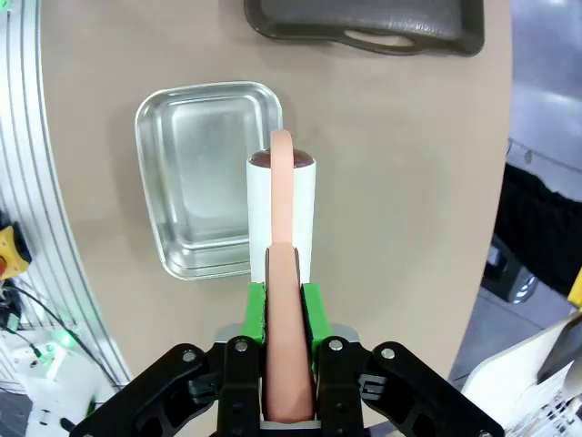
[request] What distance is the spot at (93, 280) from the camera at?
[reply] Its depth is about 352 millimeters.
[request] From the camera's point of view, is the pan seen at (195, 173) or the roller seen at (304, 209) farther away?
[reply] Farther: the pan
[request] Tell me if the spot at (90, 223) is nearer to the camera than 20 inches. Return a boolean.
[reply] true
